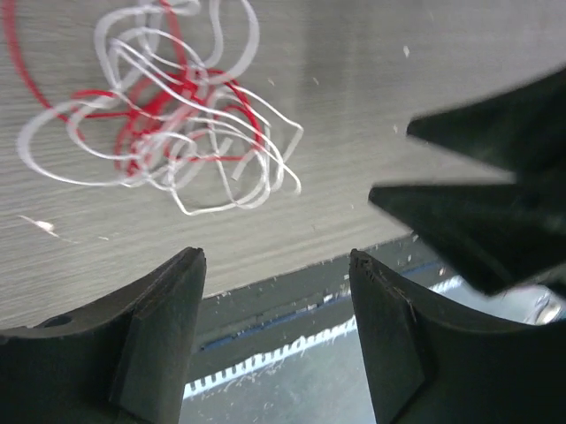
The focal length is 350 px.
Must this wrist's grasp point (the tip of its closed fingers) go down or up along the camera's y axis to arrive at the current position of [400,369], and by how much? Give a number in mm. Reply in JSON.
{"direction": "down", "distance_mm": 22}

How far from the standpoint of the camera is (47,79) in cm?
17.4

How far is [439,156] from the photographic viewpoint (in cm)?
34.2

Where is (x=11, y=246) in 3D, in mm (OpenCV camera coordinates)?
(-163, 20, 206)

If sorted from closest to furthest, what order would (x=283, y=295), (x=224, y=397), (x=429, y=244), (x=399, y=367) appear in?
(x=399, y=367) → (x=429, y=244) → (x=283, y=295) → (x=224, y=397)

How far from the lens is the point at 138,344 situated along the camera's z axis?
0.080m

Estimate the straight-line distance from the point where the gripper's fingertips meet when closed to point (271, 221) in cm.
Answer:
13.9

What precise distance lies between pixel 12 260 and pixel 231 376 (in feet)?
0.779

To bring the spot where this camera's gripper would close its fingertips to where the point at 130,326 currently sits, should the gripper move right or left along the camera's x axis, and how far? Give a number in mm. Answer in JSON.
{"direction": "left", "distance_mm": 31}

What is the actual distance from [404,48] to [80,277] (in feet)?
0.940

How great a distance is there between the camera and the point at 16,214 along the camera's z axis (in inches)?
7.80

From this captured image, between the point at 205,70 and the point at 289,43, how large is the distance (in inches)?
2.24

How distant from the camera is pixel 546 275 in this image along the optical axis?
0.148 m

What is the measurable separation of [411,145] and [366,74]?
91mm

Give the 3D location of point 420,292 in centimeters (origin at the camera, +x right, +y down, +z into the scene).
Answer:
(3.7, 2.2, 9.4)

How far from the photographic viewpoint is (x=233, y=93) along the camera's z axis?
0.220 meters

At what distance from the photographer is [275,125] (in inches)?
9.62

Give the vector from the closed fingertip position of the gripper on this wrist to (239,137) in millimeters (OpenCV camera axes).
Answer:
(-27, -71, 88)

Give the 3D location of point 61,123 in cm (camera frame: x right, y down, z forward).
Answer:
(-12.0, -4.9, 18.6)

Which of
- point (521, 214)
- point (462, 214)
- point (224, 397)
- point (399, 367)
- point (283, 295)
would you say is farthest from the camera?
point (224, 397)

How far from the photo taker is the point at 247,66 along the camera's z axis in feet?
0.705

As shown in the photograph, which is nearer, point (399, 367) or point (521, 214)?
point (399, 367)

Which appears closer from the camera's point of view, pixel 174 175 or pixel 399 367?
pixel 399 367

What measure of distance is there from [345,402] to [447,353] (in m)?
0.540

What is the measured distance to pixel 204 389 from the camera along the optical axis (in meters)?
0.356

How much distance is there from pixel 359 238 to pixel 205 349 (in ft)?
0.601

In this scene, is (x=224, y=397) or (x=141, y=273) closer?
(x=141, y=273)
